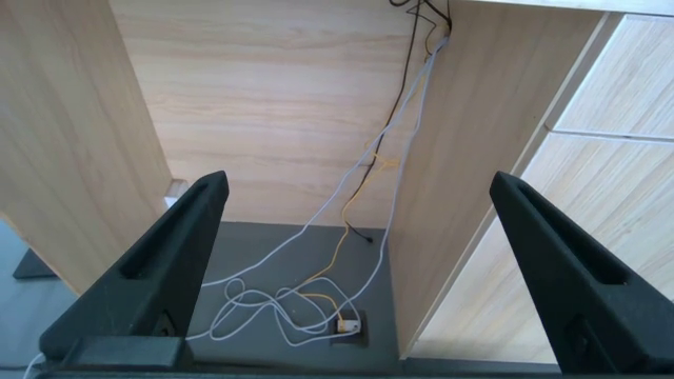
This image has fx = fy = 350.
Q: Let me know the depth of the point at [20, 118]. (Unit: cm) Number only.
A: 55.4
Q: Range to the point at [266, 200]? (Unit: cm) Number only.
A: 111.8
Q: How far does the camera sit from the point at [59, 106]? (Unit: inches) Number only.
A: 24.6
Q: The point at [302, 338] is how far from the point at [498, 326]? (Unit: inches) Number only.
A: 19.7
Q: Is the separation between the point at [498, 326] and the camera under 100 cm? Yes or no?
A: Yes.
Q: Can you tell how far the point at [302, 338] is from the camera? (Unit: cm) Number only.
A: 96.8
